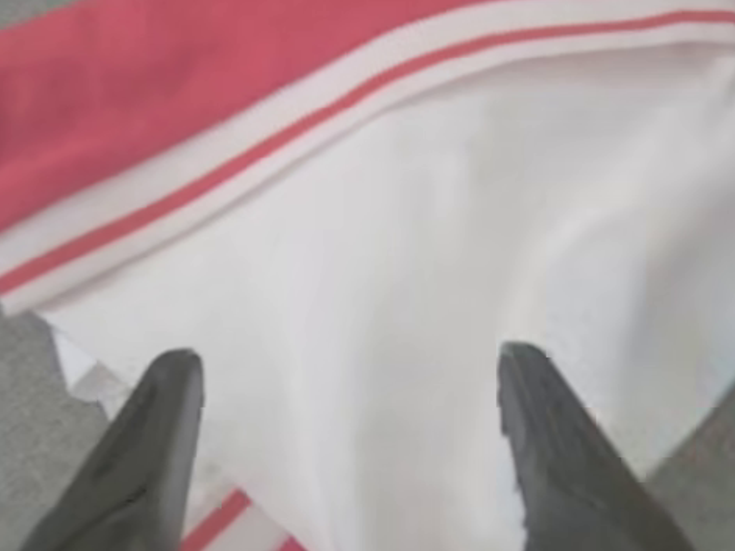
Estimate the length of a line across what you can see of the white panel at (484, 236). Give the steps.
Physical span ≈ 11.2 cm
Opposite edges: (264, 513), (633, 50)
Span in pixels = √((633 - 264)² + (513 - 50)²) = 592 px
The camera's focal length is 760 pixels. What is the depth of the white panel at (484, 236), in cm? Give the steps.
Depth = focal length · physical span / span in pixels = 760 · 11.2 / 592 = 14.4 cm
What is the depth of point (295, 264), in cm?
14.7
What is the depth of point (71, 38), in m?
0.15
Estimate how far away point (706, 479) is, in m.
0.16
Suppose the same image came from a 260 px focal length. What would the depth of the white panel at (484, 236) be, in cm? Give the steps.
Depth = focal length · physical span / span in pixels = 260 · 11.2 / 592 = 4.9 cm
